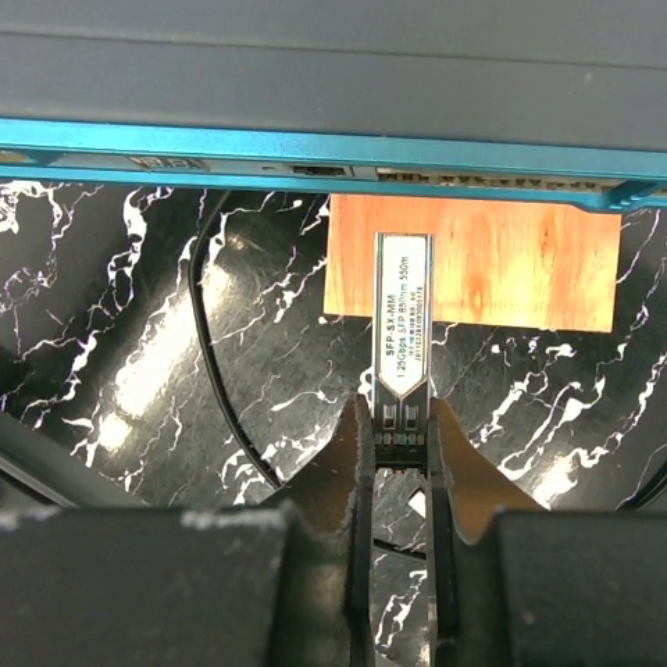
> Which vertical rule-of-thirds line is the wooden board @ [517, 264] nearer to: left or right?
Right.
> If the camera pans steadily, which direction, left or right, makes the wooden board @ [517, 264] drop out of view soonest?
Left.
